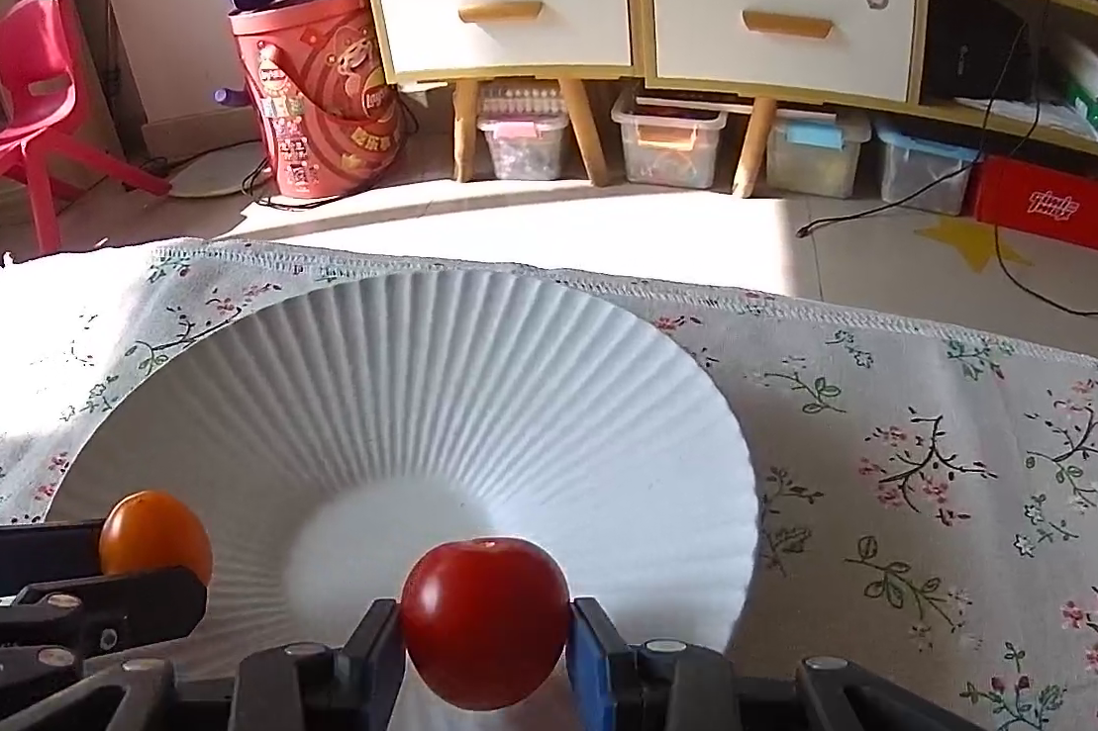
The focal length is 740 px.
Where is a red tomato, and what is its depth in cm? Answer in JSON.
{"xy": [486, 614], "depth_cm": 13.1}
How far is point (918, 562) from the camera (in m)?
0.208
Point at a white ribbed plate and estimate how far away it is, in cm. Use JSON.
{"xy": [353, 427], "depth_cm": 25.6}
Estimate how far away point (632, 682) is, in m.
0.098
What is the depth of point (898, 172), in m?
0.945
